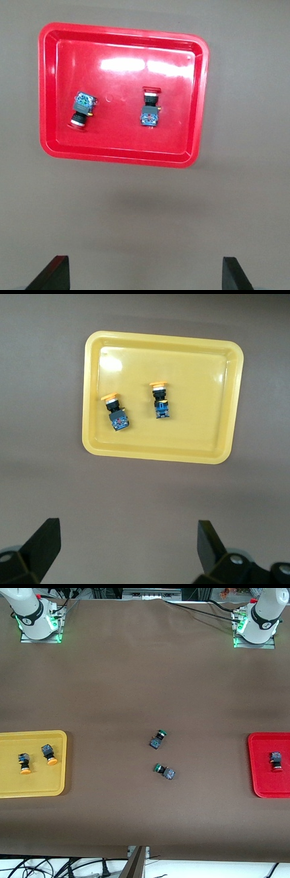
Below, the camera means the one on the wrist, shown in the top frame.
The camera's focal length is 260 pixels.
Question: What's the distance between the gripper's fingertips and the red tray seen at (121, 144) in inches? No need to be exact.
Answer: 17 inches

